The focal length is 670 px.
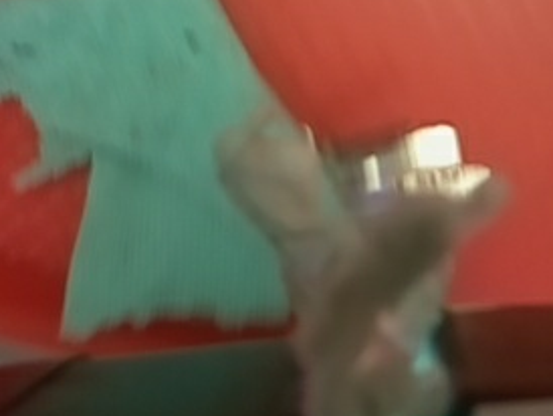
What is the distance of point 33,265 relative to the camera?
200 mm

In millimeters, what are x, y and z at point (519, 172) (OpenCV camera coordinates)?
(65, -9, 174)

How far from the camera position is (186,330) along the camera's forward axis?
0.624 feet

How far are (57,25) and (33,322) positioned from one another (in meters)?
0.082

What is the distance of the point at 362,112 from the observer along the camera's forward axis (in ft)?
0.580

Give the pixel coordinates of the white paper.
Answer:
(358,295)

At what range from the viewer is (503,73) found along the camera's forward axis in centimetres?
16.9

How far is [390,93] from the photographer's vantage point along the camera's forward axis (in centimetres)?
17.5

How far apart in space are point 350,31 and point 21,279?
0.378ft

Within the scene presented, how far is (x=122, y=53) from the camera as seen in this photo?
0.179m

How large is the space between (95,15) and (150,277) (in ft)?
0.233

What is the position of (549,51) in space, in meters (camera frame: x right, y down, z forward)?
(0.071, -0.041, 0.166)

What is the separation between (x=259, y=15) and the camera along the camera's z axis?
0.175 meters

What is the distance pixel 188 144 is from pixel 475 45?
0.080m

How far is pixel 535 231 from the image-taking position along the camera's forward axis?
177mm
